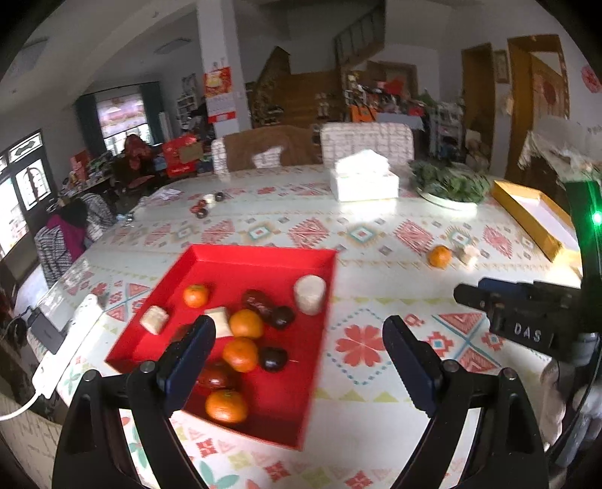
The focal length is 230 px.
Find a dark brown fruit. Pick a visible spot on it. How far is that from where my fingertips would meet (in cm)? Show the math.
Where the fingertips would meet: at (299, 314), depth ≈ 13.1 cm
Dark brown fruit: at (283, 315), depth ≈ 23.6 cm
Ahead = object depth - fingertip depth = 23.6 - 13.1 = 10.5 cm
Right of the fingertips ≈ -1.7 cm
Down from the fingertips ≈ 2.9 cm
Distance = sqrt(ahead^2 + right^2 + down^2) = sqrt(10.5^2 + (-1.7)^2 + 2.9^2) = 11.0 cm
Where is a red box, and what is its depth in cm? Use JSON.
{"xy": [170, 148], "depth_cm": 225.9}
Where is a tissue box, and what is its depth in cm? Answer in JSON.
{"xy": [348, 187], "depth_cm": 45.7}
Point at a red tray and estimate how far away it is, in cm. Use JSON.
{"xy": [278, 398], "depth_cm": 18.0}
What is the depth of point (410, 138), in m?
0.84
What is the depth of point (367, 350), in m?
0.21
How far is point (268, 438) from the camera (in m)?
0.15
